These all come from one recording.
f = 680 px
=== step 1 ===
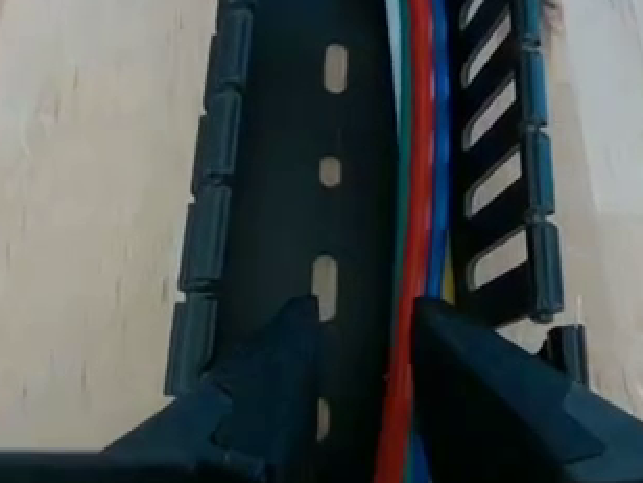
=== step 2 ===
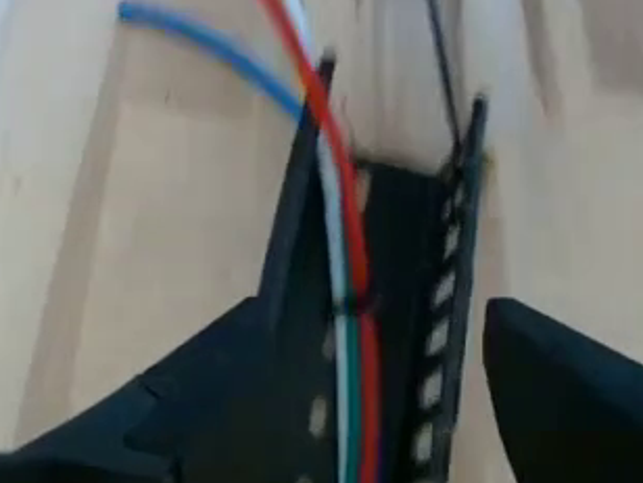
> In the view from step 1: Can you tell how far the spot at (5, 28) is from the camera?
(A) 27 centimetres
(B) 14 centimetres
B
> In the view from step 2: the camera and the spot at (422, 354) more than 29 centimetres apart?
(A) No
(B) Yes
A
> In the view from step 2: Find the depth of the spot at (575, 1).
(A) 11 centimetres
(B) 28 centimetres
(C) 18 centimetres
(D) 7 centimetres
B
